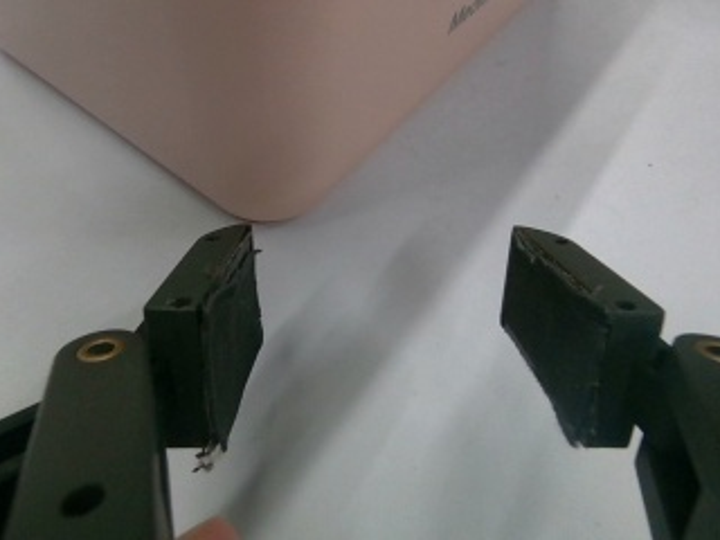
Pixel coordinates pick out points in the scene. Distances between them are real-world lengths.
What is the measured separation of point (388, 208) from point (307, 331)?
4.8 centimetres

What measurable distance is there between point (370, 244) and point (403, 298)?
0.02 m

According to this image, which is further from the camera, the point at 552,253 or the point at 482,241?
the point at 482,241

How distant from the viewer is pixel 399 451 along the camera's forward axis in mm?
116

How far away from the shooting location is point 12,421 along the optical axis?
0.216 ft

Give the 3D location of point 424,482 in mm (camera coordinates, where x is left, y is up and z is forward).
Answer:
(-15, -49, 114)

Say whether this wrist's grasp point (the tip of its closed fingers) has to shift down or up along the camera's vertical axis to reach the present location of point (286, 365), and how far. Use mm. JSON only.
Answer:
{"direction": "down", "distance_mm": 29}

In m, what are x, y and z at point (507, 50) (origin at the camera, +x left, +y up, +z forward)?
(-0.060, 0.090, 0.200)

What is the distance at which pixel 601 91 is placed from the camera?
19.4cm

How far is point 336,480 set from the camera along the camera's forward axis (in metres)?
0.11

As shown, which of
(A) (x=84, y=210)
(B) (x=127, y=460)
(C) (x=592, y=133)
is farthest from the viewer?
(C) (x=592, y=133)

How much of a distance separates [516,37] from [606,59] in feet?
0.13

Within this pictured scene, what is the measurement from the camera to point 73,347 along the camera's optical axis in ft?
0.23

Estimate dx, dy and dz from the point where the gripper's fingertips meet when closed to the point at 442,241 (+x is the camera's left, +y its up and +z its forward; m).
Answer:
(-0.022, 0.004, 0.040)

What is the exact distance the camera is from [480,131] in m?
0.17

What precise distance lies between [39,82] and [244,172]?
96mm

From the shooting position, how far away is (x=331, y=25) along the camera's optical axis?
3.82 inches

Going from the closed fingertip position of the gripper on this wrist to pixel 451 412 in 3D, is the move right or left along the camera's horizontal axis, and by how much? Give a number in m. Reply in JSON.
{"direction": "right", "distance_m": 0.020}

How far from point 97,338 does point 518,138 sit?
0.15m

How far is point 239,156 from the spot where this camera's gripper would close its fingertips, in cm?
4.0

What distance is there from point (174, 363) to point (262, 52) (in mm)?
60

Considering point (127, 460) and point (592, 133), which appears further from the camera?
point (592, 133)

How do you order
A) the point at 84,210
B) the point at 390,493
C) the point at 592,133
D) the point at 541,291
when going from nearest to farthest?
1. the point at 541,291
2. the point at 390,493
3. the point at 84,210
4. the point at 592,133

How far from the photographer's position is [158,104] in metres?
0.10

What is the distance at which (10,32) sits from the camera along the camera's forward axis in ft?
0.46

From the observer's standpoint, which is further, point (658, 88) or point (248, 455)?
point (658, 88)

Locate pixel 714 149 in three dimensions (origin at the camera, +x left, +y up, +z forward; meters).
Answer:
(-0.133, 0.045, 0.184)
